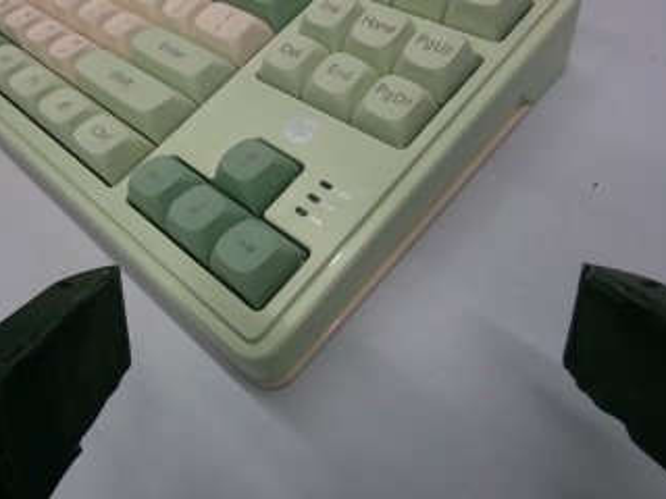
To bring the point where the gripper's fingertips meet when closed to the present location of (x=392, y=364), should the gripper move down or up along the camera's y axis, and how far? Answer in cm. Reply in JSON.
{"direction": "down", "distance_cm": 2.4}

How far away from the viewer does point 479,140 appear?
0.14 m

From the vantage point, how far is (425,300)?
0.13 m

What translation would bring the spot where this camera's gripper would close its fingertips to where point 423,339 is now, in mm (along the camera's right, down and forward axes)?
(23, 18, 10)

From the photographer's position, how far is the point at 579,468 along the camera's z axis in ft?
0.34

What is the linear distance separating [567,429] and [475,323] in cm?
3.1

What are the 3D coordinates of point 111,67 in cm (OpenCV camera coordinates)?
(-7.6, -6.2, 14.9)

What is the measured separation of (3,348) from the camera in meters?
0.06

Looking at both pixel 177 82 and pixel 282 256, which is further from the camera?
pixel 177 82

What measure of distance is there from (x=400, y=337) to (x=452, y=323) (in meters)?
0.01

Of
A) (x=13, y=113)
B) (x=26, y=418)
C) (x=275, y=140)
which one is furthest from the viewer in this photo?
(x=13, y=113)

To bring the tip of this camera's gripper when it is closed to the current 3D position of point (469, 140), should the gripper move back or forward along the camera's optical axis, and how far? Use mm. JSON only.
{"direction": "forward", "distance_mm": 19}

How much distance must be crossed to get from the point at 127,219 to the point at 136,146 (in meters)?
0.03

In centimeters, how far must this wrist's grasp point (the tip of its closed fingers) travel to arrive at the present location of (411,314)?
2.7

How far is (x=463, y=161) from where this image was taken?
13.7cm

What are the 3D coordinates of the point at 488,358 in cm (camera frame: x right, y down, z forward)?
(3.9, 2.8, 11.8)

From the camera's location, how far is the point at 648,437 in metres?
0.07

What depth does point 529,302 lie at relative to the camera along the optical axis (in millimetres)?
125

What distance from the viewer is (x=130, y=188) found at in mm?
124

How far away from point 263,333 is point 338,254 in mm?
26

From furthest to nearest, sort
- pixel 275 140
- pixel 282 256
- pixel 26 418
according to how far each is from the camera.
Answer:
pixel 275 140 → pixel 282 256 → pixel 26 418

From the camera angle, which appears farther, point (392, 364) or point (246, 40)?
point (246, 40)

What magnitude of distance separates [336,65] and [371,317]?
7.3 cm

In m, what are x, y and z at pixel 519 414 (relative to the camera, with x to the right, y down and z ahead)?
(0.044, 0.040, 0.111)

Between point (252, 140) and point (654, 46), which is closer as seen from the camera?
point (252, 140)

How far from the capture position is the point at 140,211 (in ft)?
0.41

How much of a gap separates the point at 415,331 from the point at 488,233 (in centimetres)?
3.8
